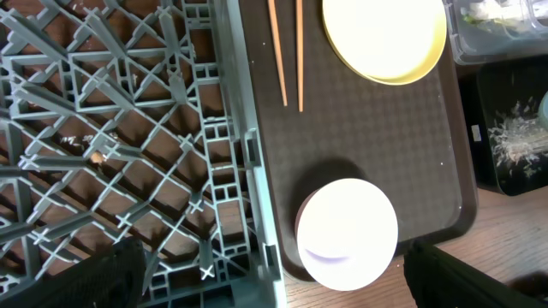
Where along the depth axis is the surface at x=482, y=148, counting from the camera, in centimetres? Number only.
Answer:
38.0
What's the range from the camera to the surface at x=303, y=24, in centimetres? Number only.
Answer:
34.6
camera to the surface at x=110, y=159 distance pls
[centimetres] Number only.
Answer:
28.6
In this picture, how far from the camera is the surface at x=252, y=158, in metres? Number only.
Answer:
0.239
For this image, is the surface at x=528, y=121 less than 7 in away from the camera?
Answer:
No.
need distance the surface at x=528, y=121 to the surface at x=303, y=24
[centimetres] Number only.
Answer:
35.0
